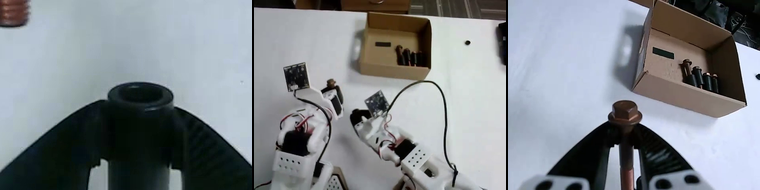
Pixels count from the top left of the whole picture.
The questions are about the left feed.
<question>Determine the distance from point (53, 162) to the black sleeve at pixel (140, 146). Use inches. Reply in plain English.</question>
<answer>The 3D distance between point (53, 162) and the black sleeve at pixel (140, 146) comes to 1.1in.</answer>
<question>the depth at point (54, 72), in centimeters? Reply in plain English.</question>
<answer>The range from the camera to point (54, 72) is 22.3cm.</answer>
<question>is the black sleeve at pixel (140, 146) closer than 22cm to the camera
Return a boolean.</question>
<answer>True</answer>
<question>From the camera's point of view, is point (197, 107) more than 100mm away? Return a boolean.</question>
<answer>True</answer>
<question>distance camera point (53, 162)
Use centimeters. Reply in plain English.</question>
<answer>From the viewpoint of this photo, point (53, 162) is 10.6cm away.</answer>
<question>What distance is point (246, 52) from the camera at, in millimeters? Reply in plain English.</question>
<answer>Seen from the camera, point (246, 52) lies at a depth of 205mm.</answer>
